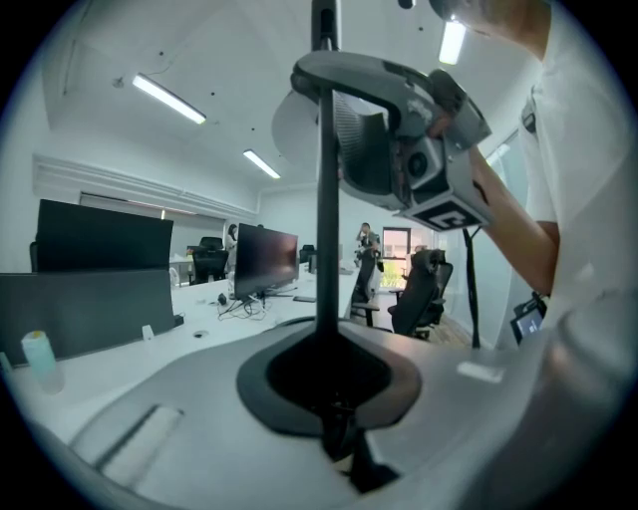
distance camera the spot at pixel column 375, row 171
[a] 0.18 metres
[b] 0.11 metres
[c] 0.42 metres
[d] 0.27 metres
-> b
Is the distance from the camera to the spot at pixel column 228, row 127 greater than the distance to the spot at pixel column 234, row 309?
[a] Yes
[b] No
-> a
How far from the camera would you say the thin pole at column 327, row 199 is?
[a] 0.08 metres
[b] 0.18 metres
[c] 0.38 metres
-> a
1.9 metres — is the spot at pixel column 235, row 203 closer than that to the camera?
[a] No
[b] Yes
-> a
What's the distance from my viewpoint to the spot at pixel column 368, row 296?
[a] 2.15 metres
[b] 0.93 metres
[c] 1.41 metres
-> a
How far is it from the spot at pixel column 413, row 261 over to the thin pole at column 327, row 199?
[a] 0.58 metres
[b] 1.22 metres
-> b
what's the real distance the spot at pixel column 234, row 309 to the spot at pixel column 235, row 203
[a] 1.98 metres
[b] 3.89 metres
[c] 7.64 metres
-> b
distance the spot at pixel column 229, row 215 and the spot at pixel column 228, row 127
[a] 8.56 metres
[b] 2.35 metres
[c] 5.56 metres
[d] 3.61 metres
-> b
